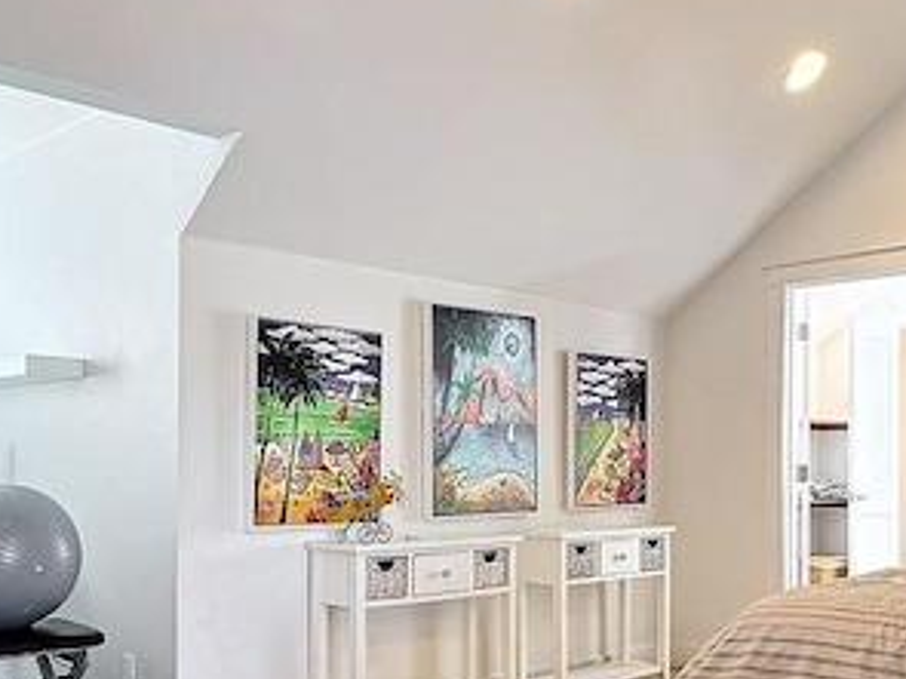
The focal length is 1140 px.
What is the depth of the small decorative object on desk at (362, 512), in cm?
469.1
